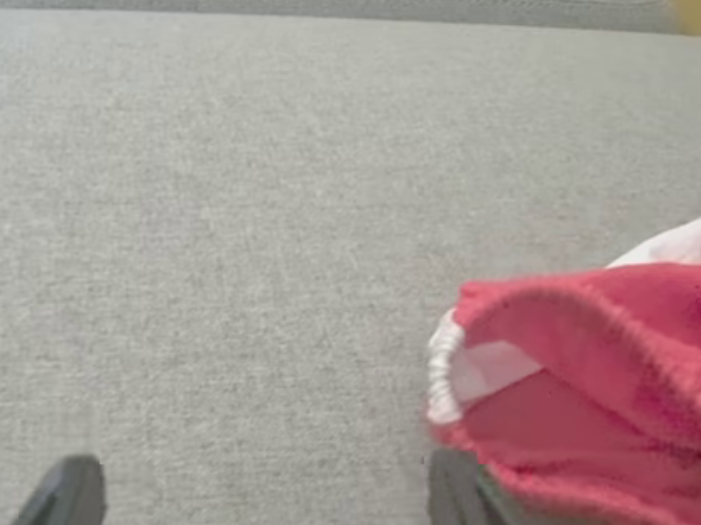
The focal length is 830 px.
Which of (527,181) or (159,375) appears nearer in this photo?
(159,375)

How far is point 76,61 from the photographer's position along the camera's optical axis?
33.1 centimetres

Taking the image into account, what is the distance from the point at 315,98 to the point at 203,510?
0.194m

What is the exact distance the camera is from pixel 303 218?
25.2 centimetres

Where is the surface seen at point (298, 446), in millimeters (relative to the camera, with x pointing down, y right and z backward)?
(41, -12, -182)

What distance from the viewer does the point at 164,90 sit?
315 millimetres

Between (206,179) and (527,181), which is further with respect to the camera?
(527,181)

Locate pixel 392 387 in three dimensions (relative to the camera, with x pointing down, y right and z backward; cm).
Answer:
(3.1, 1.0, -20.2)

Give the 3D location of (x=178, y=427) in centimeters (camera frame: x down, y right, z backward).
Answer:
(3.7, -3.9, -18.1)

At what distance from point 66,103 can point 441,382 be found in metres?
0.188

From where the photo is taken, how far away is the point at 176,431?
180mm

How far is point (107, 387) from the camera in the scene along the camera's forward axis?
18.7 centimetres

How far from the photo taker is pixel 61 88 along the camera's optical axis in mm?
305

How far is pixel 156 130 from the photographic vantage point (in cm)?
28.5

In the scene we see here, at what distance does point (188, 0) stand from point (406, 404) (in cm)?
44.4

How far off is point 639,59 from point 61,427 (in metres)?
0.336

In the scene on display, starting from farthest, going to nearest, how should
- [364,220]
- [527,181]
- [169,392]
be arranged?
[527,181] → [364,220] → [169,392]

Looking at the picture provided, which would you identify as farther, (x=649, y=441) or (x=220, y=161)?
(x=220, y=161)

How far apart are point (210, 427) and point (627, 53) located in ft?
1.052

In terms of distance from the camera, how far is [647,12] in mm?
691

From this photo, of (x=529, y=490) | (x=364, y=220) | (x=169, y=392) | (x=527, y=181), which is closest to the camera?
(x=529, y=490)

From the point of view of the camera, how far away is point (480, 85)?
355mm

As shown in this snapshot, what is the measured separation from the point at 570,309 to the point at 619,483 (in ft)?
0.122
